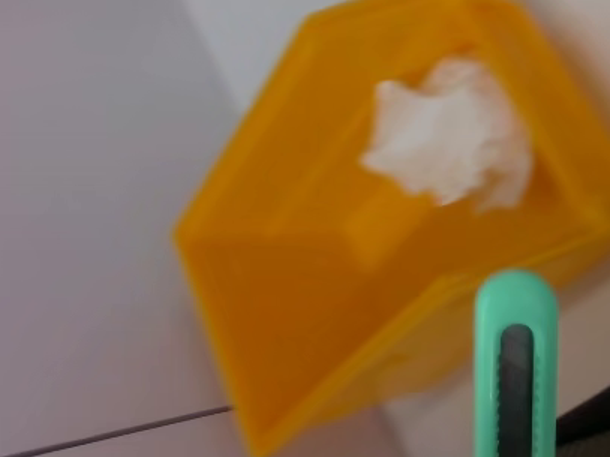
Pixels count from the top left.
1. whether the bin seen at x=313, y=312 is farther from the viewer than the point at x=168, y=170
no
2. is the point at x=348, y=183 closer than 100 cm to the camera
yes
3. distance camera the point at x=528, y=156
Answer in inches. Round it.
about 16 in
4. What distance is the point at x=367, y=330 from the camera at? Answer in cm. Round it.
about 54 cm
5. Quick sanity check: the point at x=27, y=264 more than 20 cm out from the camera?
yes
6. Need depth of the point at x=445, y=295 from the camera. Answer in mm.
about 345 mm
